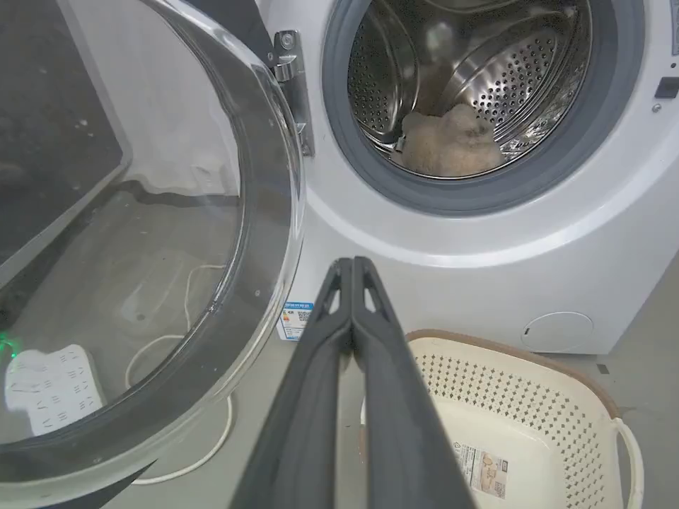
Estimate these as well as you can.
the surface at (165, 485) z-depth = 54.1 cm
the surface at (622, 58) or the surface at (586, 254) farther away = The surface at (586, 254)
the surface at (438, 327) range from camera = 59.8 cm
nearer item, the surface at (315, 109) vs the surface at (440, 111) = The surface at (315, 109)
